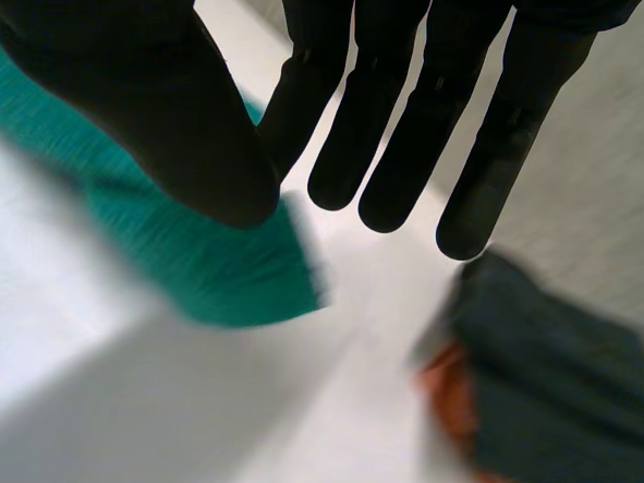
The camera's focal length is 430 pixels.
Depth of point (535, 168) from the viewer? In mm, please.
Approx. 588 millimetres

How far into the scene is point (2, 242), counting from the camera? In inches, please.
Approx. 7.8 inches

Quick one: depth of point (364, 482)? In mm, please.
Approx. 236 millimetres

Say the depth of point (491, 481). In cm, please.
Approx. 27.5 centimetres

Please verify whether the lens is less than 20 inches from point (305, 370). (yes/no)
Yes

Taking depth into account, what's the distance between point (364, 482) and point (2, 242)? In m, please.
Approx. 0.220 metres

